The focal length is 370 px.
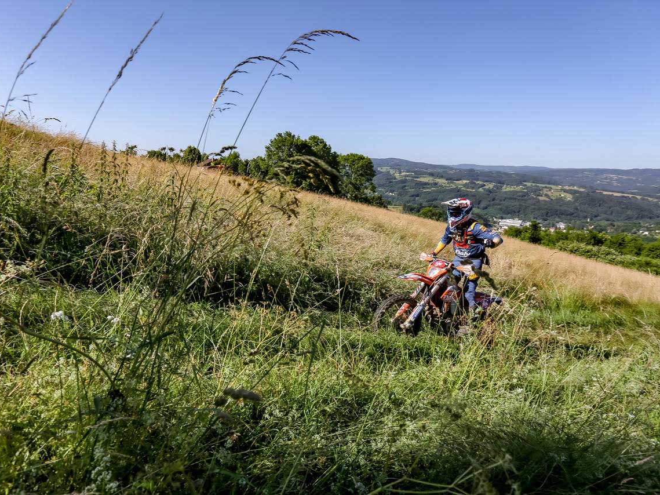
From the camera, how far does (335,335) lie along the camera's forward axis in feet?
11.9

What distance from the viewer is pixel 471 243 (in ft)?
15.8

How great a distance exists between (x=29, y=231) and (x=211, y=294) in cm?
189

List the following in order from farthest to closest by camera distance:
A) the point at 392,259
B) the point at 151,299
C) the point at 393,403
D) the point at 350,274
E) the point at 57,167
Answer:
the point at 392,259 → the point at 350,274 → the point at 57,167 → the point at 393,403 → the point at 151,299

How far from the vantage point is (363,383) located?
2.23m

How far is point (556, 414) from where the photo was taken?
7.69 feet

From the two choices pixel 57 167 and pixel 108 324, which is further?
pixel 57 167

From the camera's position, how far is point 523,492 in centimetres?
168

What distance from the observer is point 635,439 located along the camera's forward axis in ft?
6.65

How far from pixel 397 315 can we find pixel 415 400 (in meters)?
2.02

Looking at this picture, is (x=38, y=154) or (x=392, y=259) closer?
(x=38, y=154)

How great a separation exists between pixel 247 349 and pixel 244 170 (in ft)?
4.27

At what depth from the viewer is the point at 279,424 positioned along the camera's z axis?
77.8 inches

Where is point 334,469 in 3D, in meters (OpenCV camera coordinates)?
(0.02, 1.03, 1.71)

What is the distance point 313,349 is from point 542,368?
9.13ft

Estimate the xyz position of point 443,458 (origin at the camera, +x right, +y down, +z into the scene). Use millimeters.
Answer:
(525, 979, 1736)

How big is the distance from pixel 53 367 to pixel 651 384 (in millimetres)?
4194

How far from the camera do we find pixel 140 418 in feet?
4.19

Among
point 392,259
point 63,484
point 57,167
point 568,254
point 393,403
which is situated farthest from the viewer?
point 568,254

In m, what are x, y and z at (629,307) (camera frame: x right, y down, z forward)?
(6.04, 1.21, 7.70)

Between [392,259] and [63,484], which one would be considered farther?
[392,259]

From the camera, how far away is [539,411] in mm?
2435

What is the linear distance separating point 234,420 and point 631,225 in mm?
101883
